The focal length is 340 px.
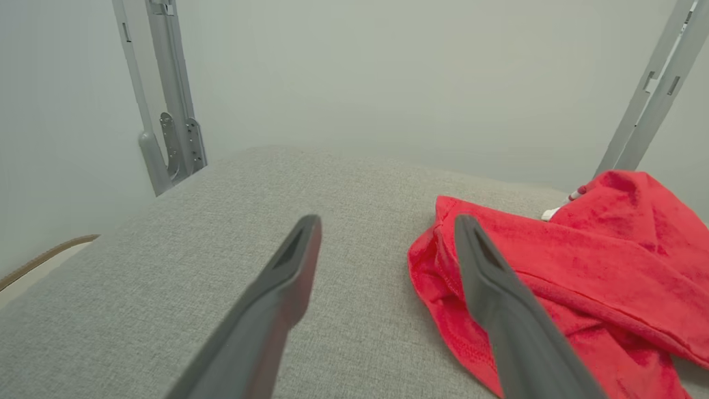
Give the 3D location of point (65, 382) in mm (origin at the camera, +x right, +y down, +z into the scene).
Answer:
(-168, 106, 192)

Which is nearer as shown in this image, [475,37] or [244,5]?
[475,37]

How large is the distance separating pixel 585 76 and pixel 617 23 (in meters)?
0.10

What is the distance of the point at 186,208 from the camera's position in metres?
0.34

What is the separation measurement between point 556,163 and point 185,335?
75.1 cm

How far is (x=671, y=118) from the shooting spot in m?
0.60

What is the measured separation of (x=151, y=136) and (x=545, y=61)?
0.84 metres

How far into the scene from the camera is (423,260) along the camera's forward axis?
0.26 meters

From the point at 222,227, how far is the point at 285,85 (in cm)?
54.2

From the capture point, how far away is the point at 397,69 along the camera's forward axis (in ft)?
2.28

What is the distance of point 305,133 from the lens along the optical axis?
2.700ft

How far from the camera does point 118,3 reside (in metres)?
0.64

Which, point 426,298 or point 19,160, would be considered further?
point 19,160

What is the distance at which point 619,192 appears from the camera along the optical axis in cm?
25.8

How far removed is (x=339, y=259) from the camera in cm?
27.6

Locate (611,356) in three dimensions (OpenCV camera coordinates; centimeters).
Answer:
(15.2, 9.3, 18.1)

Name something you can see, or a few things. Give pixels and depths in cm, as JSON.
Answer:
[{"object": "red cloth", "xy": [609, 279], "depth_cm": 21.0}]
